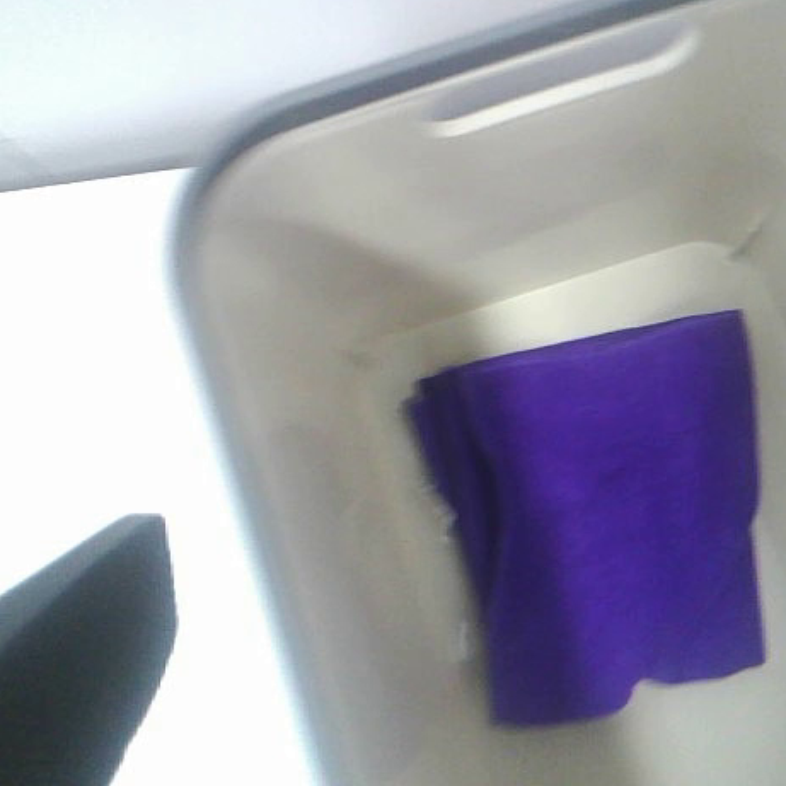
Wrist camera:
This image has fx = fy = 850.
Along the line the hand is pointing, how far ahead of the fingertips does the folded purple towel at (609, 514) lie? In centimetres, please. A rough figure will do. Around 23 centimetres forward.
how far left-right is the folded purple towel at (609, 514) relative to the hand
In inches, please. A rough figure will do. Should be 2 inches right.
